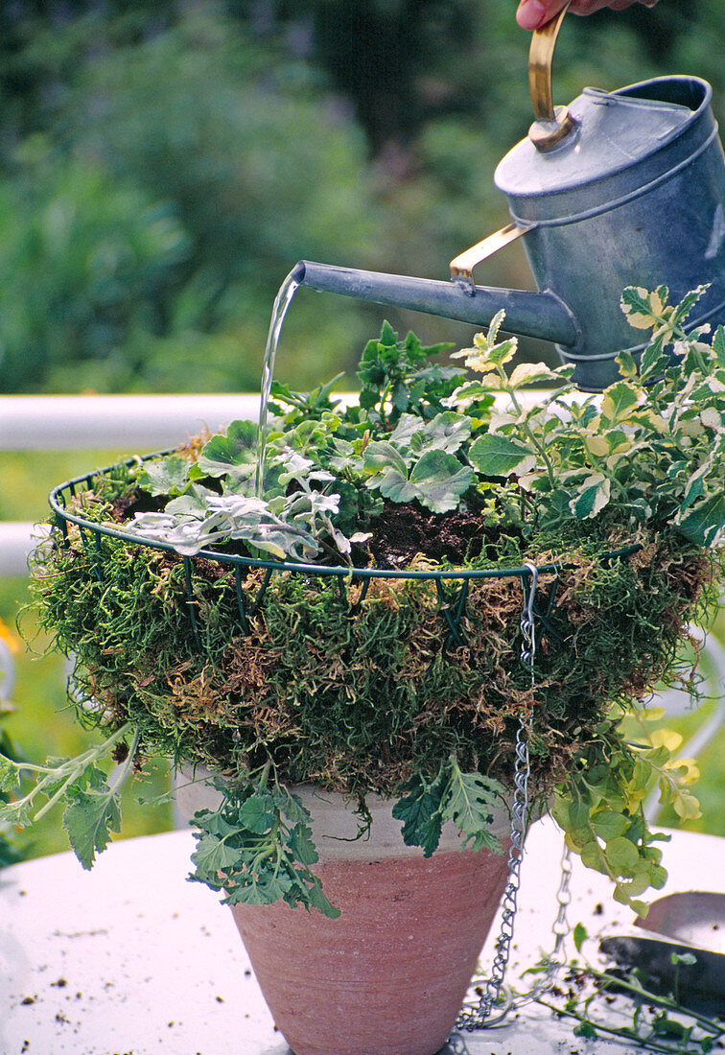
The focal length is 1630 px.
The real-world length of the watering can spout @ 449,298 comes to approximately 18.6cm.
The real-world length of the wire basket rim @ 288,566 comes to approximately 31.7cm.
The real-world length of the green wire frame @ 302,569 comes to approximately 31.3cm.
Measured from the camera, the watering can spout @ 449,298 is 105.0cm away.
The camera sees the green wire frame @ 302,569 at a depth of 86.6cm.
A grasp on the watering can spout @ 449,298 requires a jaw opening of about 2.5cm.
